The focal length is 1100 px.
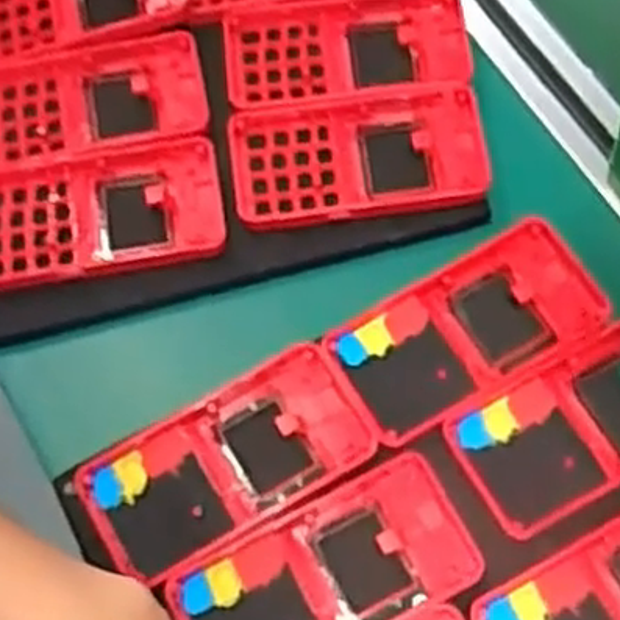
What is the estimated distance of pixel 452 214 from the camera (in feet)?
1.75

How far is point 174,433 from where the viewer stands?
1.599 ft

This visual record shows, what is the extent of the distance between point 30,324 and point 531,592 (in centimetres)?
26.3

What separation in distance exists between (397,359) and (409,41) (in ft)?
0.60

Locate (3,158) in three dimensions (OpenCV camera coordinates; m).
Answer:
(-0.155, -0.077, 0.565)

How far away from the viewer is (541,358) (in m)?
0.49

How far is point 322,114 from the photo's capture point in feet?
1.81

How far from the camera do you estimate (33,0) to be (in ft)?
1.97

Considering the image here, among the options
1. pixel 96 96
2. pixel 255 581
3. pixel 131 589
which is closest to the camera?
pixel 131 589

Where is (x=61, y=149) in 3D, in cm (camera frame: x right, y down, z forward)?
(-12.4, -8.0, 55.5)

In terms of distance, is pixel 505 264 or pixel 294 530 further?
pixel 505 264

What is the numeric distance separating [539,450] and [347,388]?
0.295ft

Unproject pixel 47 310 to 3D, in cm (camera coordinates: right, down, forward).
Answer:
(-12.5, 0.0, 52.7)

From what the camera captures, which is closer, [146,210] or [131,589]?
[131,589]

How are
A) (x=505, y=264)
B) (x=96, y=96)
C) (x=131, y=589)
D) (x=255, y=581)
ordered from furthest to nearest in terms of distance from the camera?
(x=96, y=96) → (x=505, y=264) → (x=255, y=581) → (x=131, y=589)

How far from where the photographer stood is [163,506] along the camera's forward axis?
1.560ft

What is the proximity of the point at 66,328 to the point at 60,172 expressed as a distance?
0.266ft

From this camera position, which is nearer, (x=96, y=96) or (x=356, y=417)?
(x=356, y=417)

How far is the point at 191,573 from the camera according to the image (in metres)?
0.46

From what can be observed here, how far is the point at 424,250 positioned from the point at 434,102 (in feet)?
0.24

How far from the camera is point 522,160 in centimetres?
59.0

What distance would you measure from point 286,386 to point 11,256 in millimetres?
152

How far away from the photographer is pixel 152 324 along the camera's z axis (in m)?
0.54
